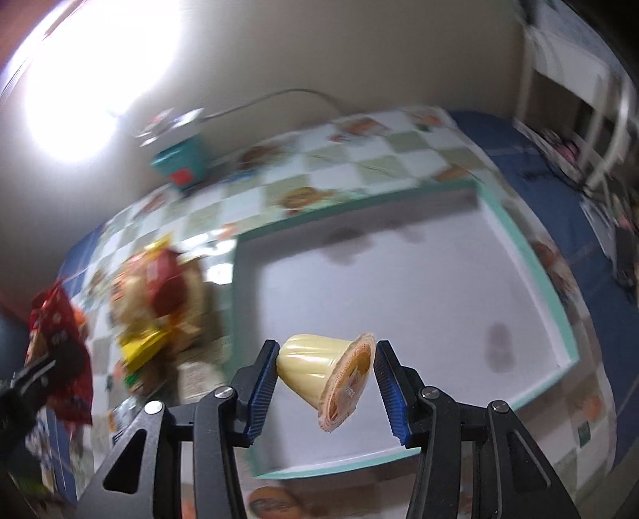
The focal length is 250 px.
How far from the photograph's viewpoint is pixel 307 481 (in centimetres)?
15.2

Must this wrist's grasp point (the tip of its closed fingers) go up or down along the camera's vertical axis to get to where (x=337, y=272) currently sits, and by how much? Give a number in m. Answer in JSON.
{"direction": "up", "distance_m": 0.045}

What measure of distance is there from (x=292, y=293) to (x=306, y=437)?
133 mm

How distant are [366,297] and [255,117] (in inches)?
15.03

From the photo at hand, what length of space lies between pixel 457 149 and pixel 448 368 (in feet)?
1.073

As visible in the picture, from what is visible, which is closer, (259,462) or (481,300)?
(259,462)

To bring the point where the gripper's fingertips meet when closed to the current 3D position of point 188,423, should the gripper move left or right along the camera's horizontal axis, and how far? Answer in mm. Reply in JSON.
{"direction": "left", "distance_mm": 45}

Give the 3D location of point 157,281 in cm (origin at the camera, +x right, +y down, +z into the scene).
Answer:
(-16.1, 0.0, 19.8)

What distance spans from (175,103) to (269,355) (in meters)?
0.464

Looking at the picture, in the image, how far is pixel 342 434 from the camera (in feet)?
0.547

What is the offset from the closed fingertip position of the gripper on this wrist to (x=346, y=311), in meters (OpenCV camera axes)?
(0.019, -0.009, 0.088)

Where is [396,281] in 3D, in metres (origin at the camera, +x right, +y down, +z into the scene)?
(0.068, 0.000, 0.223)

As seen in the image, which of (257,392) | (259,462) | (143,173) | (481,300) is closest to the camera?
(257,392)

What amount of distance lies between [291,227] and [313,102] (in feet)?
0.949

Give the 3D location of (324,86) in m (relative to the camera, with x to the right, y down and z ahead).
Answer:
(0.002, -0.346, 0.336)

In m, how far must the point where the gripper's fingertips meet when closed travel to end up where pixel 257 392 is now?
0.058

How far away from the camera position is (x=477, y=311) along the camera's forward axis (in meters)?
0.193

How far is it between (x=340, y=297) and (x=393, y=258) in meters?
0.066

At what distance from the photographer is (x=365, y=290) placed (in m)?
0.224

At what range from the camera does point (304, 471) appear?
13.9 centimetres

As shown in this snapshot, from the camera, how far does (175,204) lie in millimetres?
372

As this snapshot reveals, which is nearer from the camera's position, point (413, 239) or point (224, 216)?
point (413, 239)

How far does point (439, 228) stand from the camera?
24.3cm

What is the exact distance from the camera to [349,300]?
222 millimetres

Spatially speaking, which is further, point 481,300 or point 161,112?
point 161,112

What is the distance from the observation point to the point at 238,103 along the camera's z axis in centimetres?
33.0

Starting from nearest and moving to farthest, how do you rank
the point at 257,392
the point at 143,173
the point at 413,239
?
the point at 257,392 < the point at 413,239 < the point at 143,173
